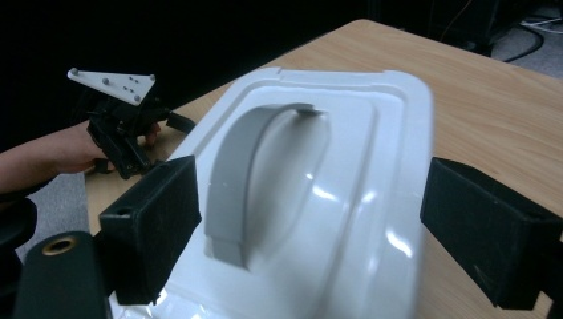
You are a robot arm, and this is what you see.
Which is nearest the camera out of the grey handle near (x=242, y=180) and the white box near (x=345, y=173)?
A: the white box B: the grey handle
B
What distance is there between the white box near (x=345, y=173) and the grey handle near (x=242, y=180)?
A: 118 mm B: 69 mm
B
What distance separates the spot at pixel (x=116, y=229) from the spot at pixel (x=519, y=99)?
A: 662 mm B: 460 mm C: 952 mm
B
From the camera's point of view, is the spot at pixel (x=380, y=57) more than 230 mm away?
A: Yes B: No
A
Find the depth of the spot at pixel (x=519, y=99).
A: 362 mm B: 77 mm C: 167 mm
A
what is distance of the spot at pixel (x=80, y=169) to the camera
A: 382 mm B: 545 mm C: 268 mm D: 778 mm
A
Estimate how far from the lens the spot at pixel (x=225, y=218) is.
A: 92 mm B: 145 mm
B
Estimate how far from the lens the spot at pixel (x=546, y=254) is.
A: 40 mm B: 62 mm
B
